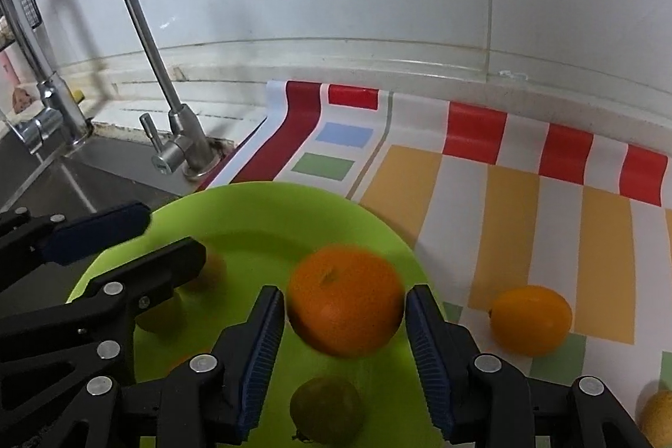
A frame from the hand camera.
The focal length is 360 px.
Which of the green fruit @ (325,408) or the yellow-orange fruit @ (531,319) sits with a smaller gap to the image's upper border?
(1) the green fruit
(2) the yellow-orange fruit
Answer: 2
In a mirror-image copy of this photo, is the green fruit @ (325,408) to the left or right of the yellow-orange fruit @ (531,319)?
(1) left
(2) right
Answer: 2
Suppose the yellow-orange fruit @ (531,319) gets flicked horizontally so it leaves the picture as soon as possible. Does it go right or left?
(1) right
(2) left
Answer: 1
